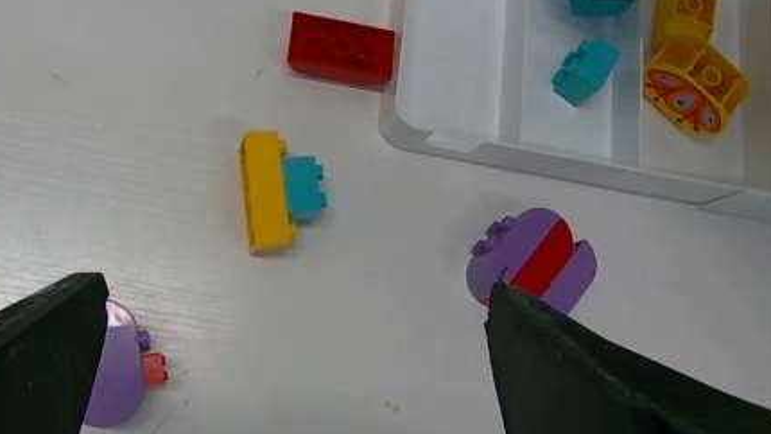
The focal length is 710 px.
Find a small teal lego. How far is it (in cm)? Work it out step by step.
Location: (585, 70)
Edges: (566, 99), (605, 41)
Span in pixels = √((605 - 566)² + (99 - 41)²) = 70 px
Real span ≈ 4.2 cm
Distance = focal length × real span / span in pixels = 710 × 4.2 / 70 = 42.6 cm
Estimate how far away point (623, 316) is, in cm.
44.4
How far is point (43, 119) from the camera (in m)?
0.40
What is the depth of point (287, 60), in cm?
41.0
